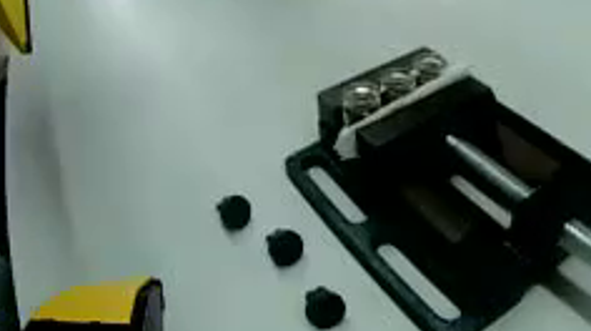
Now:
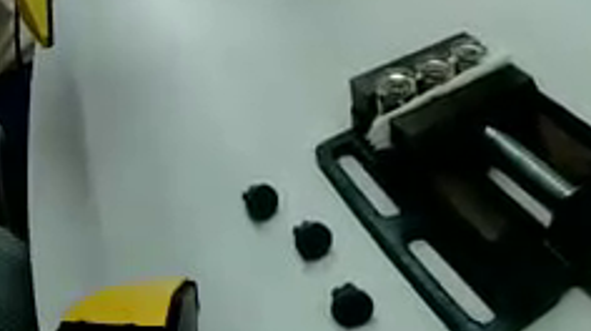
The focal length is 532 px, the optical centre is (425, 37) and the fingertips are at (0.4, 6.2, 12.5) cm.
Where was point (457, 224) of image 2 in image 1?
[422, 228]
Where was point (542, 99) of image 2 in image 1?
[500, 108]
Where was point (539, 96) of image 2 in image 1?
[497, 106]
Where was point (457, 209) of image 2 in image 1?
[422, 214]
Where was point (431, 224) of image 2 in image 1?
[398, 229]
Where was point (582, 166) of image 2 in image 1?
[539, 170]
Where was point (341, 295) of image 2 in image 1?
[314, 298]
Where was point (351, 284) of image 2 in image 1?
[324, 288]
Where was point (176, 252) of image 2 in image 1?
[150, 260]
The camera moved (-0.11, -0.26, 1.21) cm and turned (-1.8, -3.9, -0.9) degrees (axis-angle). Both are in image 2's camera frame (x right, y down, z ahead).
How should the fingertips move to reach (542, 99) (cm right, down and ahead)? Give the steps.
Same point in image 1: (500, 108)
Lens distortion: small
Without the rotation = (500, 108) rotated by (1.8, 3.9, 0.9) degrees = (536, 93)
Shift in x = 536 - 542 = -6 px, too small to triangulate
Depth ≈ 32.6 cm
Right of the camera ≈ 7.3 cm
Down from the camera ≈ 3.9 cm
Offset = (right, down, depth) - fingertips = (7.3, 3.9, 32.6) - (0.4, 6.2, 12.5) = (6.9, -2.3, 20.1) cm
If I closed now, would that point be between the fingertips? no
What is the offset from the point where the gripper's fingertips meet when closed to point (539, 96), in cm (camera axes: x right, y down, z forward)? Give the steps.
Same point in image 1: (497, 106)
Lens distortion: small
Without the rotation = (497, 106) rotated by (1.8, 3.9, 0.9) degrees = (533, 91)
Shift in x = 533 - 539 = -6 px, too small to triangulate
Depth ≈ 32.7 cm
Right of the camera = (x - centre x) · depth / focal length = (539 - 425) · 32.7 / 532 = 7.0 cm
Down from the camera = (y - centre y) · depth / focal length = (96 - 37) · 32.7 / 532 = 3.6 cm
Offset = (right, down, depth) - fingertips = (7.0, 3.6, 32.7) - (0.4, 6.2, 12.5) = (6.6, -2.6, 20.2) cm
If I closed now, would that point be between the fingertips? no
